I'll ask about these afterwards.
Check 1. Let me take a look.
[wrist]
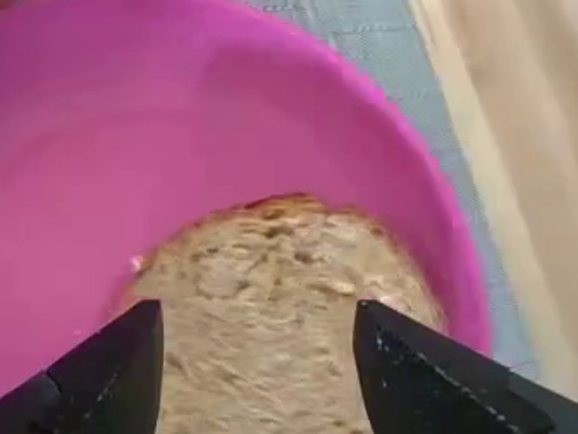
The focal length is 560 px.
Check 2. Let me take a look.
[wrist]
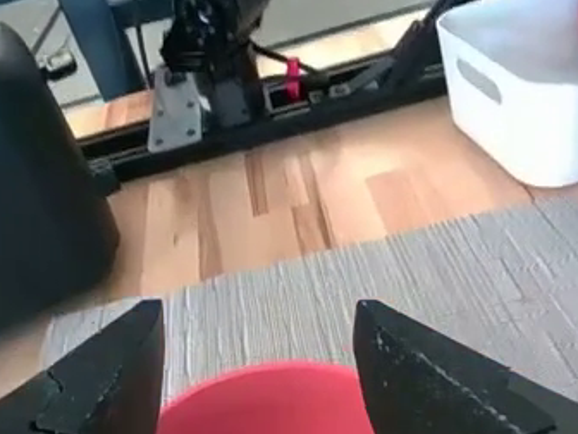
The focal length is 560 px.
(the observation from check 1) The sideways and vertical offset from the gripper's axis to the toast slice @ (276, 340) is 0.8 centimetres to the right and 2.7 centimetres down.
